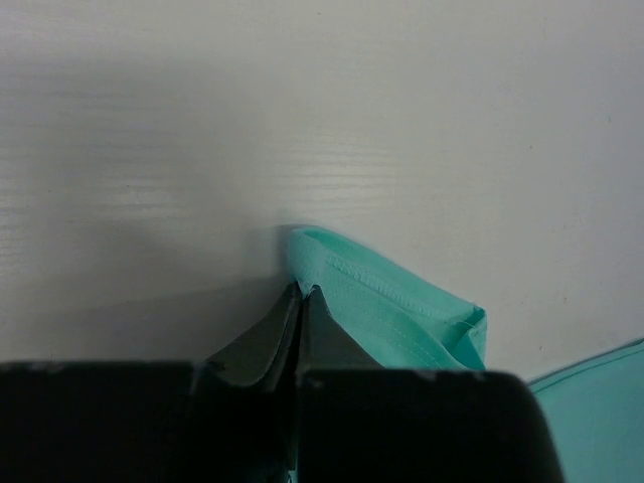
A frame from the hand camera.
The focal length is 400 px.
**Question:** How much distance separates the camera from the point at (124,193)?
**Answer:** ~11.4 cm

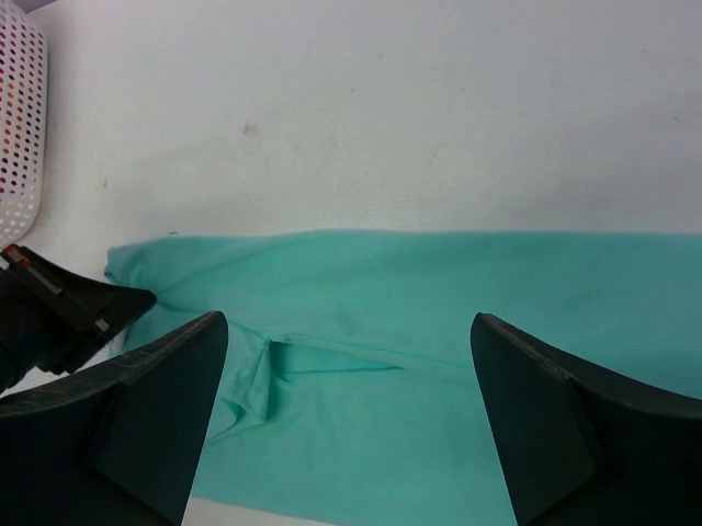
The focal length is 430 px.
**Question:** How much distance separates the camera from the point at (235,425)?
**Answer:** ~36.8 cm

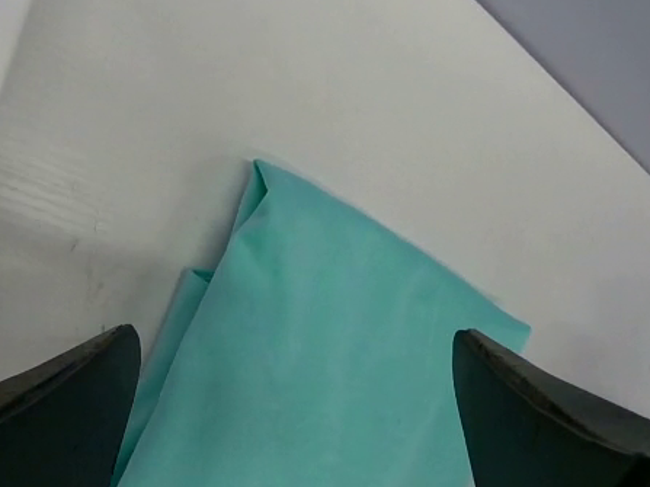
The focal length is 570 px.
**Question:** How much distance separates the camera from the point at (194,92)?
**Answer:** ~28.3 cm

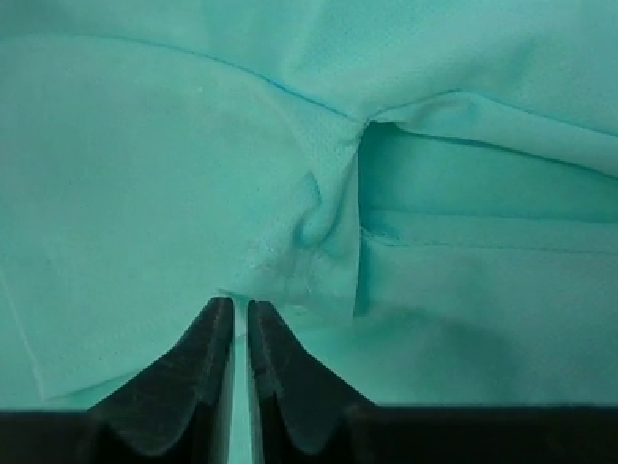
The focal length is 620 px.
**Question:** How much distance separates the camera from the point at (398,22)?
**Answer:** ~17.6 cm

